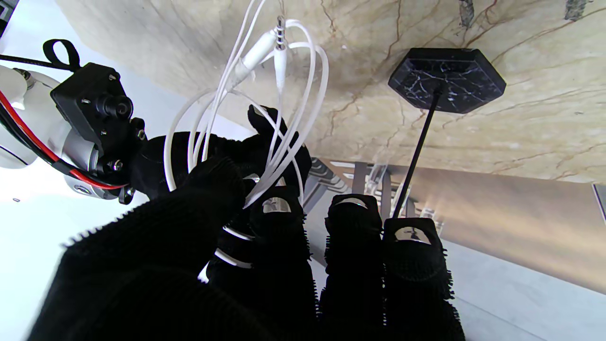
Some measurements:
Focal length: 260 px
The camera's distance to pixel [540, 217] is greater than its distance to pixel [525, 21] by 22.7 cm.
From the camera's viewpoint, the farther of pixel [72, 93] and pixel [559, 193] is pixel [559, 193].
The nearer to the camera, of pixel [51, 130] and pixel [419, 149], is pixel [51, 130].
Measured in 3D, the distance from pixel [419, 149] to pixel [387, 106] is 12.7 cm.
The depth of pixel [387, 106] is 34.8 cm.
